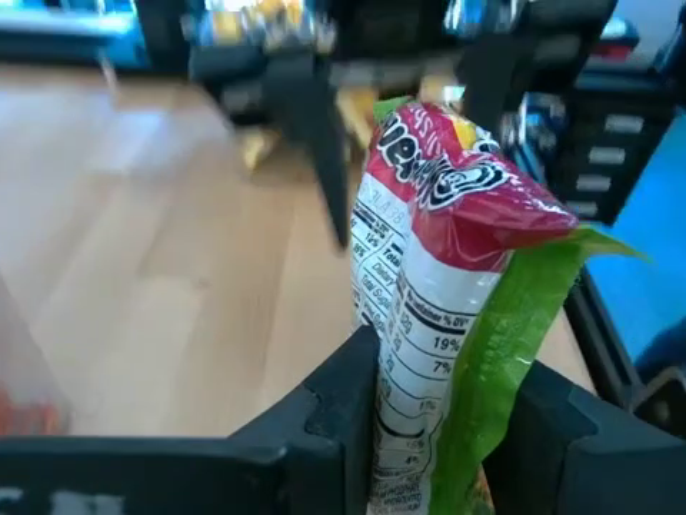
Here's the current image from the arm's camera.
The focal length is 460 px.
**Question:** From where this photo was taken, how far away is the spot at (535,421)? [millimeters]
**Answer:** Roughly 64mm

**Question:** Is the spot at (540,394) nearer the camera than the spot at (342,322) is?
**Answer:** Yes

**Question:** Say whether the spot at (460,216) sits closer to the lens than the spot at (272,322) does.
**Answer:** Yes

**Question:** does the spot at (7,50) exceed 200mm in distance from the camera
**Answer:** Yes

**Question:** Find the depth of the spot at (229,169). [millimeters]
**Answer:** Roughly 408mm

